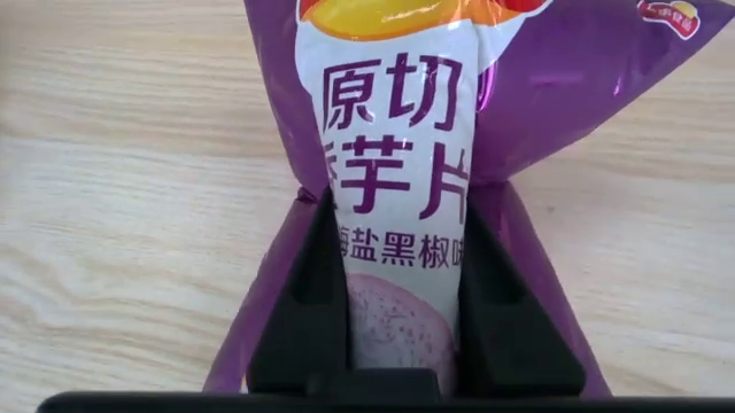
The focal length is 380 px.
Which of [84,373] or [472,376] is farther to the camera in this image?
[84,373]

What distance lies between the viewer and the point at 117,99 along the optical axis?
23.6cm

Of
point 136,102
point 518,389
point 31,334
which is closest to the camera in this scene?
point 518,389

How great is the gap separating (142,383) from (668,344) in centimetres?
23.3

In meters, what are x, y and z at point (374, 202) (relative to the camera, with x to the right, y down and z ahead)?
(0.002, -0.001, 0.077)

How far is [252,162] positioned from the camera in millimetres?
207

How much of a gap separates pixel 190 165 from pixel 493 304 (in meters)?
0.188

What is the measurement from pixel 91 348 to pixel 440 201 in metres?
0.197

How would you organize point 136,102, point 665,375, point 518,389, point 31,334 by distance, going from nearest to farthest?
point 518,389 → point 665,375 → point 31,334 → point 136,102

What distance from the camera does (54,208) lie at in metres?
0.214

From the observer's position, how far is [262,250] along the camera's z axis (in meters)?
0.189

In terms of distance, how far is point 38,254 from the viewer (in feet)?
0.672

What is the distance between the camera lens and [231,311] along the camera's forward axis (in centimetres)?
18.1

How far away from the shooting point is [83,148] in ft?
0.741

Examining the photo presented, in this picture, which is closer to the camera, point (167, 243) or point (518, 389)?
point (518, 389)

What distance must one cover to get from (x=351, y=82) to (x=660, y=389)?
0.175 meters

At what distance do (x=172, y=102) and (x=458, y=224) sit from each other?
0.212 metres

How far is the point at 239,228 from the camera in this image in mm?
195

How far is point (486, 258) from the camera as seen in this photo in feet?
0.296

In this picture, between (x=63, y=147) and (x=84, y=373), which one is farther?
(x=63, y=147)

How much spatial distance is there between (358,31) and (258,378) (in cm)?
7.1

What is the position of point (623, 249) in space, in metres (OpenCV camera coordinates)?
(0.119, 0.020, 0.173)

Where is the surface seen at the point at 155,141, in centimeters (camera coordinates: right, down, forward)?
(-12.3, -3.8, 22.0)
